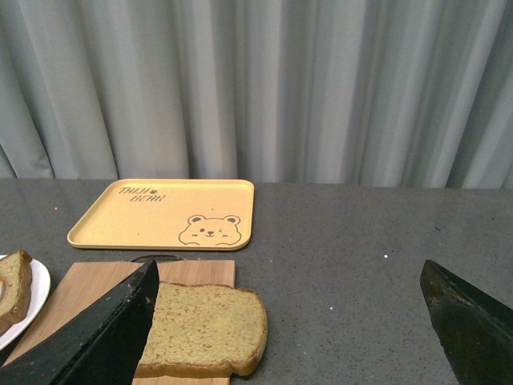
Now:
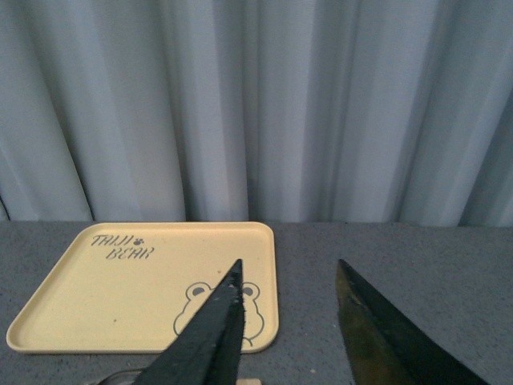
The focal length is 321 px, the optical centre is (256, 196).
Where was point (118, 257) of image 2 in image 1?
[138, 200]
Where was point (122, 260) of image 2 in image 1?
[141, 202]
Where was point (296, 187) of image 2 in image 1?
[273, 154]
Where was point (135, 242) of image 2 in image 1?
[151, 192]
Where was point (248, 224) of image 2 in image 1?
[235, 181]
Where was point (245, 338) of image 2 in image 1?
[227, 244]
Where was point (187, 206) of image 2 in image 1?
[191, 169]
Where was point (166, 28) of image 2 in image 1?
[178, 34]
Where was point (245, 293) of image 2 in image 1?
[229, 221]
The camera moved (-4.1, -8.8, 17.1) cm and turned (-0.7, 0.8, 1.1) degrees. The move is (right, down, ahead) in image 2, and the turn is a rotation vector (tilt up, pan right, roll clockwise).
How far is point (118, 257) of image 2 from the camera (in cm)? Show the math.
Match in image 1: (138, 200)
Lens distortion: small
With the camera's turn undone = (138, 200) rotated by (0.7, -0.8, -1.1) degrees = (133, 198)
Parallax in y = 198 − 257 = -59 px
Pixels from centre = 198 − 196 = 2 px
Depth = (focal length × move down − pixels from centre × move ahead) ÷ parallax = (321 × (-8.8) − 2 × 17.1) ÷ (-59) = (-2824.8 − 34.2) ÷ (-59) = -2859 ÷ (-59) = 48.5 cm
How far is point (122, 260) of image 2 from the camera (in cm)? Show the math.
Match in image 1: (141, 202)
Lens distortion: small
With the camera's turn undone = (141, 202) rotated by (0.7, -0.8, -1.1) degrees = (136, 200)
Parallax in y = 200 − 260 = -60 px
Pixels from centre = 200 − 196 = 4 px
Depth = (focal length × move down − pixels from centre × move ahead) ÷ parallax = (321 × (-8.8) − 4 × 17.1) ÷ (-60) = (-2824.8 − 68.4) ÷ (-60) = -2893.2 ÷ (-60) = 48.2 cm
